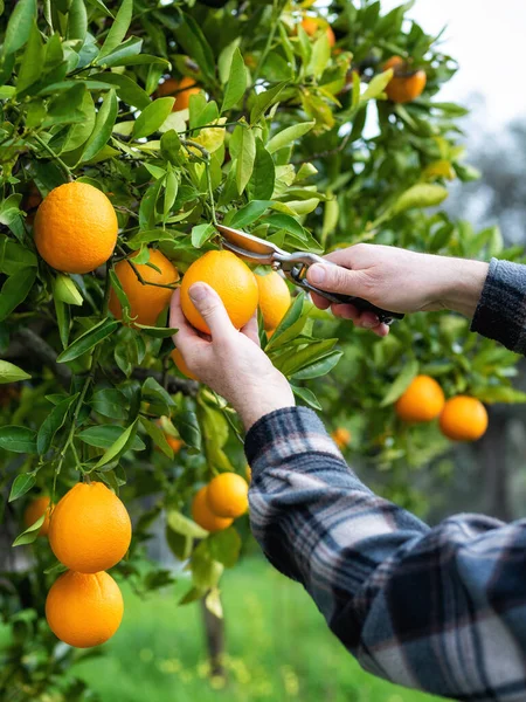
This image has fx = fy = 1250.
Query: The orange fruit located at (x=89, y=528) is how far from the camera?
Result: roughly 4.0 feet
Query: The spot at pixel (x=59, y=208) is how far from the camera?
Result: roughly 3.9 feet
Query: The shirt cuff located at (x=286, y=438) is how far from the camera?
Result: roughly 3.9 feet
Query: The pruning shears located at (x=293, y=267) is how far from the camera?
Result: roughly 4.5 feet
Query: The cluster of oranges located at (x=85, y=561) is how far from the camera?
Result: roughly 4.0 feet
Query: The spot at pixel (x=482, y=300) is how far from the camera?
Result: roughly 4.6 feet
